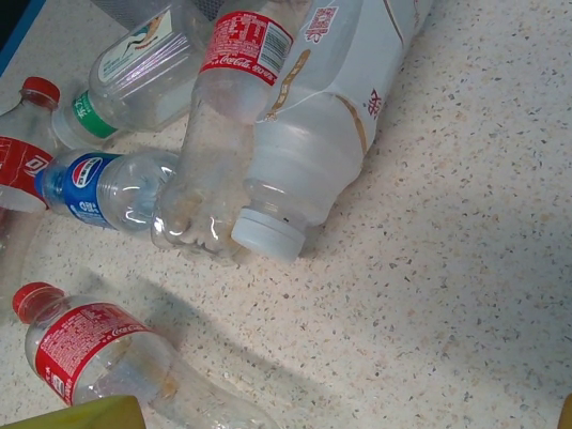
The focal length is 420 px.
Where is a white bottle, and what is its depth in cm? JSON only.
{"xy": [314, 133], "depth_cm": 21.9}
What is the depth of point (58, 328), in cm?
24.8
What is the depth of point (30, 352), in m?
0.253
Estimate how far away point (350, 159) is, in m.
0.234
